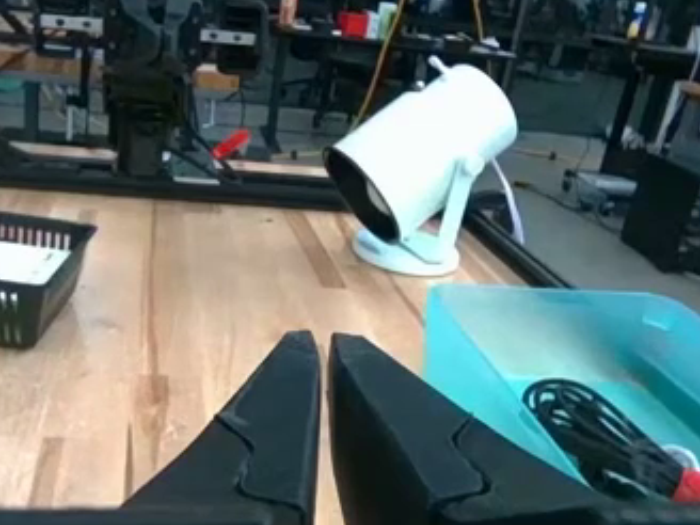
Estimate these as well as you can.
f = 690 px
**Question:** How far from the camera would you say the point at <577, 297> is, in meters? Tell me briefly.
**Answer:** Looking through the camera, the point at <577, 297> is about 0.505 meters away.

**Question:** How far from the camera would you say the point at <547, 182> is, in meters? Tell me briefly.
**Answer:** Looking through the camera, the point at <547, 182> is about 4.601 meters away.

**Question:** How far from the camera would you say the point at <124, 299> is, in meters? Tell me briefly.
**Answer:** Looking through the camera, the point at <124, 299> is about 0.507 meters away.

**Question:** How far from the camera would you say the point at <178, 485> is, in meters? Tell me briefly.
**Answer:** Looking through the camera, the point at <178, 485> is about 0.061 meters away.

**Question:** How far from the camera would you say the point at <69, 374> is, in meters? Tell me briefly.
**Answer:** Looking through the camera, the point at <69, 374> is about 0.407 meters away.

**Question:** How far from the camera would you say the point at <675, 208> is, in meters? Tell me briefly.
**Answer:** Looking through the camera, the point at <675, 208> is about 3.384 meters away.

